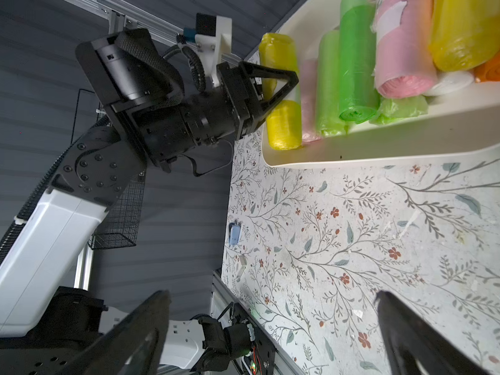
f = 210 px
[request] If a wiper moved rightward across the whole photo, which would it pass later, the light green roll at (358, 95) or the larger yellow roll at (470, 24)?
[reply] The larger yellow roll.
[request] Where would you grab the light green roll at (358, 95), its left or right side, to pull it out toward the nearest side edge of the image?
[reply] Right.
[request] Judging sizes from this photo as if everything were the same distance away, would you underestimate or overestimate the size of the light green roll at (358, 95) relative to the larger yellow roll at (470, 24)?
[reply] Underestimate.
